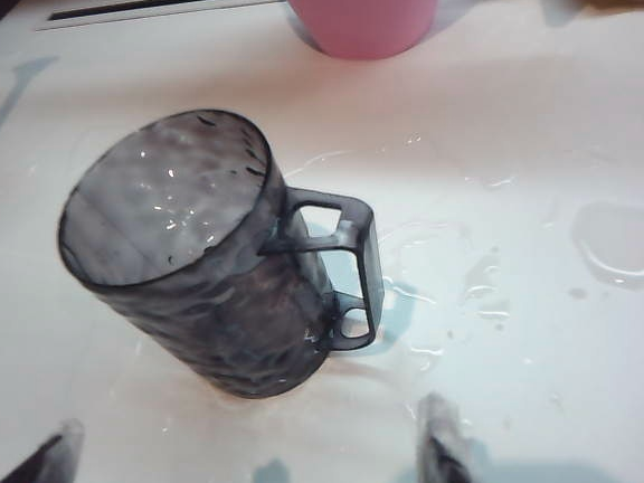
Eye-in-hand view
<question>How far should the hand move laterally to line up with the cup at pixel (182,230)? Round it.</question>
<answer>About 4 cm to the left.</answer>
<question>what depth is the cup at pixel (182,230) at
Round it.</question>
<answer>Estimated at 22 cm.</answer>
